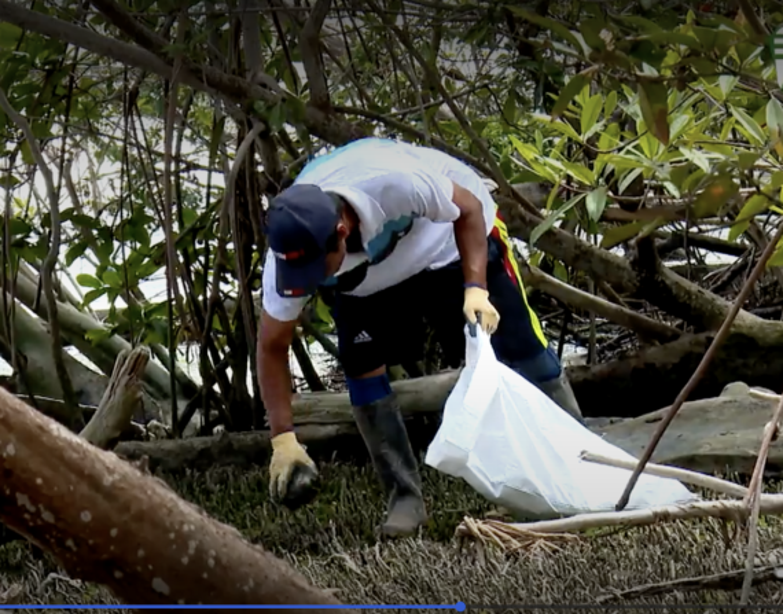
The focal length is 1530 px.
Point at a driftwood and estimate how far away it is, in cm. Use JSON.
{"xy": [118, 399], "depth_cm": 430.5}
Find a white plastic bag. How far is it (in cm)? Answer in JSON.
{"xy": [532, 448], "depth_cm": 374.7}
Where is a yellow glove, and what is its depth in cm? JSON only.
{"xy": [291, 471], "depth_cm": 431.2}
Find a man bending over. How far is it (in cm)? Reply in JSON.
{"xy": [386, 293], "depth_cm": 452.0}
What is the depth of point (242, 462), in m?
5.11
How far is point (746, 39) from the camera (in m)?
2.64
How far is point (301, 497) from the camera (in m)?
4.41
